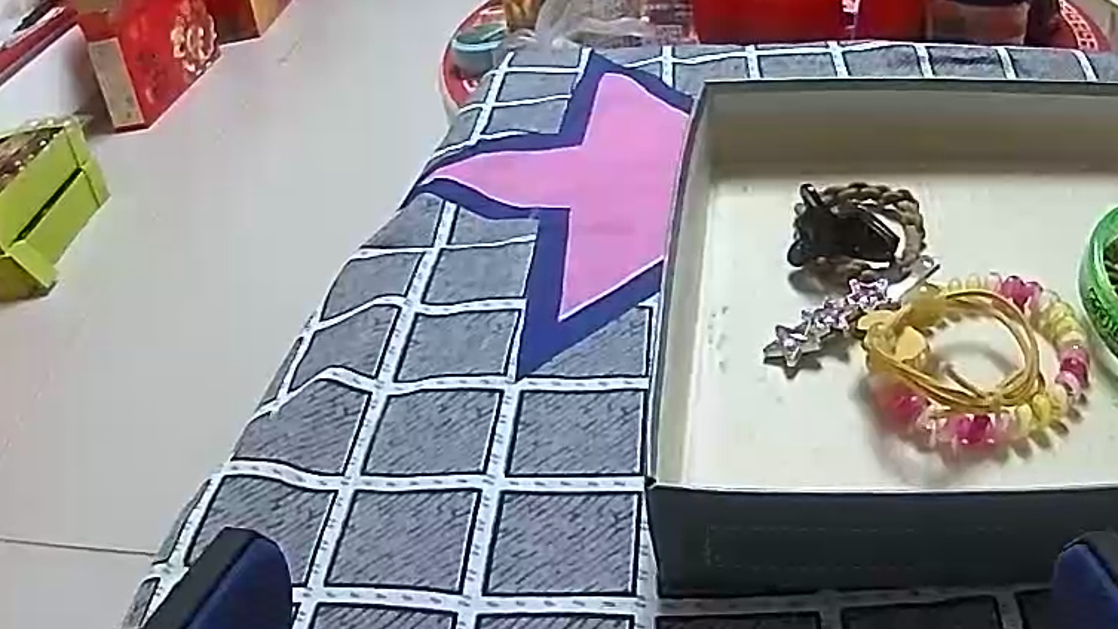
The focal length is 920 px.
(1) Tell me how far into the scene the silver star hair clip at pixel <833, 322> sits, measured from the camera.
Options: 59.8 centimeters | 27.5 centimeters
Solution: 27.5 centimeters
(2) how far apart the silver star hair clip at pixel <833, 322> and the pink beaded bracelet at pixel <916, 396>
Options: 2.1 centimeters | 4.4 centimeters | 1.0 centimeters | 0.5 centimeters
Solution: 4.4 centimeters
